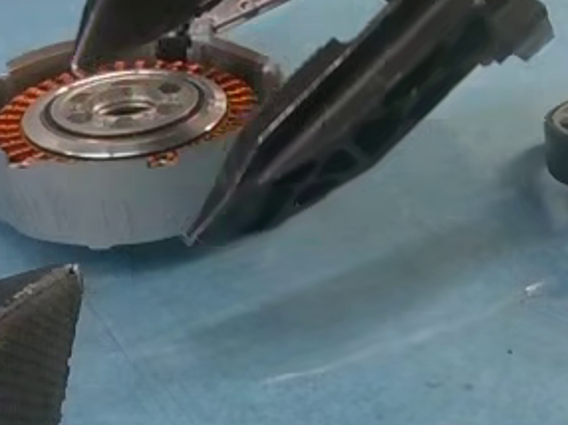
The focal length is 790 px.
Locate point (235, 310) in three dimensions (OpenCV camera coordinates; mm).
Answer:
(-12, 25, 198)

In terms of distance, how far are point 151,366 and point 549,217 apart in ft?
0.409

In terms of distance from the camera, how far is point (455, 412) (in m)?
0.172

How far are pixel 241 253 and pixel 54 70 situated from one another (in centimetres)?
8.8

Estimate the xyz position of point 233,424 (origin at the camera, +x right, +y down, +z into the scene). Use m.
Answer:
(-0.011, 0.046, 0.168)

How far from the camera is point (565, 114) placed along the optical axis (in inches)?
9.66

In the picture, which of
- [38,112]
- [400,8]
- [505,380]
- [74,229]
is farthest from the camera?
[38,112]

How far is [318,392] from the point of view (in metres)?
0.177

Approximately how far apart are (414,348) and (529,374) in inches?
1.05

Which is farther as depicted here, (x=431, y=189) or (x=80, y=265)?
(x=431, y=189)

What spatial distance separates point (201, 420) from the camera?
0.168m

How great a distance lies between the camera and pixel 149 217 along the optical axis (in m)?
0.199

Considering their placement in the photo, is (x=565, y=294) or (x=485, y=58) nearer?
(x=485, y=58)

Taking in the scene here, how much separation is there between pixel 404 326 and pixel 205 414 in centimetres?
5.5

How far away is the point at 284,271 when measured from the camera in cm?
21.2

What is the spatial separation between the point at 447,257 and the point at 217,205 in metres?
0.084

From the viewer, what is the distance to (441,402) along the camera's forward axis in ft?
0.573

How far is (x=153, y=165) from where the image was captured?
19.4cm

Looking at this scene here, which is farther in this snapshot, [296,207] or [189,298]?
[189,298]

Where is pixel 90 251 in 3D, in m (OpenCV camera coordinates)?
(-0.054, 0.011, 0.218)

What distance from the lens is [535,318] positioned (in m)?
0.197

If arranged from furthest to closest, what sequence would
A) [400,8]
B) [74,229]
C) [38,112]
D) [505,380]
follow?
[38,112]
[74,229]
[505,380]
[400,8]

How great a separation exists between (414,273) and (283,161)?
0.238ft
